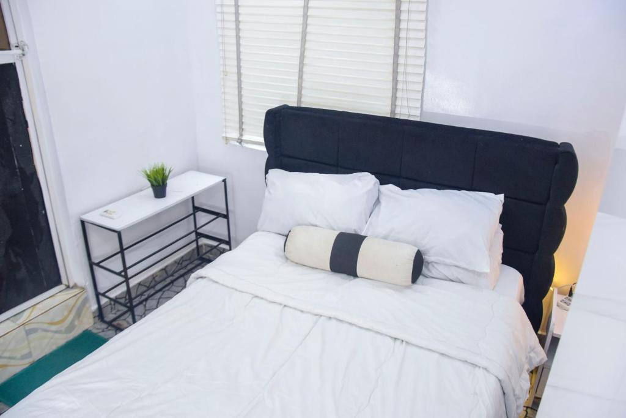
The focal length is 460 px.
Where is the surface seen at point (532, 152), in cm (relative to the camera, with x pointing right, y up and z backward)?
(105, 27, -222)

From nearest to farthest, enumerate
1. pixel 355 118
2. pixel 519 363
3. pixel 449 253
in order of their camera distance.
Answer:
pixel 519 363
pixel 449 253
pixel 355 118

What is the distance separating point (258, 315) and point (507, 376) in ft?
3.35

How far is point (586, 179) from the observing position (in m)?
2.32

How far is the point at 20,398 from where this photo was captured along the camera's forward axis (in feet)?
7.56

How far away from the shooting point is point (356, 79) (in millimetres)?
2727

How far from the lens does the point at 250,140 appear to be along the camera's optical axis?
3.21m

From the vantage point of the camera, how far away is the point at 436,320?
1.92m

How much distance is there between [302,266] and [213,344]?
66 cm

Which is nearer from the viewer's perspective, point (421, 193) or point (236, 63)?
point (421, 193)

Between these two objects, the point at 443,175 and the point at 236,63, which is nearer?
the point at 443,175

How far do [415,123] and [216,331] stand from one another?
148 cm

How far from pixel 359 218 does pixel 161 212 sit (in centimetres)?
151

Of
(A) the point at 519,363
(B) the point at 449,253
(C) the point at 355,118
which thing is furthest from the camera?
(C) the point at 355,118

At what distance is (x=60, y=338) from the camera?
2668 millimetres

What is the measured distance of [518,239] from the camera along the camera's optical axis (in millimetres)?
2389

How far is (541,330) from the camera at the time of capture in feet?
8.64

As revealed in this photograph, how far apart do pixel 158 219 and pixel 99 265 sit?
59 centimetres

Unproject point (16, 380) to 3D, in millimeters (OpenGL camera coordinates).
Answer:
(-1544, -896, -2402)

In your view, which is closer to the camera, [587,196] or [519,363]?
[519,363]

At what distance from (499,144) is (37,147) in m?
2.37

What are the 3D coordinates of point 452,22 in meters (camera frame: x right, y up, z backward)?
(0.72, 0.96, -2.39)

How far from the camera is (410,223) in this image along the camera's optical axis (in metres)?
2.29
